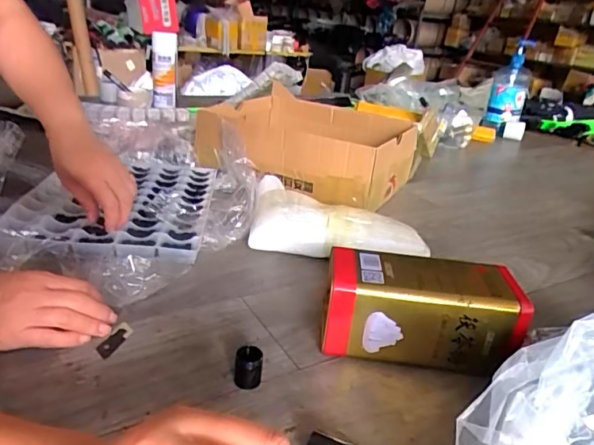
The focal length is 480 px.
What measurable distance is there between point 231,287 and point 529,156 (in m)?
0.961

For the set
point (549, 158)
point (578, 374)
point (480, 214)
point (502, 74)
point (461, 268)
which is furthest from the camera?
point (502, 74)

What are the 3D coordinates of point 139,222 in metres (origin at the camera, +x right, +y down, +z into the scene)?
(-0.196, 0.000, 0.594)

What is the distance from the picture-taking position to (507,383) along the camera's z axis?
0.839 feet

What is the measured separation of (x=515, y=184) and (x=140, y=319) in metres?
0.821

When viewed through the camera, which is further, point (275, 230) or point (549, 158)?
point (549, 158)

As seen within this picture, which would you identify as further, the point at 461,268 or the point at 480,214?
the point at 480,214

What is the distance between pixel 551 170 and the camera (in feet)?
3.540

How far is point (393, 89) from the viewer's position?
1.344 meters

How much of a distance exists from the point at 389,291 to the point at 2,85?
93.6 centimetres

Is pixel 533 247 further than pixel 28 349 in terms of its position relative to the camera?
Yes

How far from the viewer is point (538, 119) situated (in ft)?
8.367

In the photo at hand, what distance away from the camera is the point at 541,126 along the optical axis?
2467 mm

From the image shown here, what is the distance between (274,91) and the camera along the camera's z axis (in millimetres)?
1044

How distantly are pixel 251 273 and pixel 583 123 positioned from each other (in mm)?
2536

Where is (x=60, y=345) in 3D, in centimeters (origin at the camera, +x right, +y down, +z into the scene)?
(-20.0, 10.4, 40.4)

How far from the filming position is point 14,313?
0.395m

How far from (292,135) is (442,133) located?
569mm

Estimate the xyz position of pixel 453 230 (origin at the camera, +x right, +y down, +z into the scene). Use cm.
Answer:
(23.8, 1.3, 73.0)

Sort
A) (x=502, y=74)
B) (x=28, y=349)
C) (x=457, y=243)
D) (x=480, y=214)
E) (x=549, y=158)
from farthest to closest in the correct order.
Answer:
(x=502, y=74) > (x=549, y=158) > (x=480, y=214) > (x=457, y=243) > (x=28, y=349)

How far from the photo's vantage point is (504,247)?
0.694 metres

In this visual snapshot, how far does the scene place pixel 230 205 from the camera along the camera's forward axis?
0.685 m

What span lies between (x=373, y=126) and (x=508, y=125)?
0.559 meters
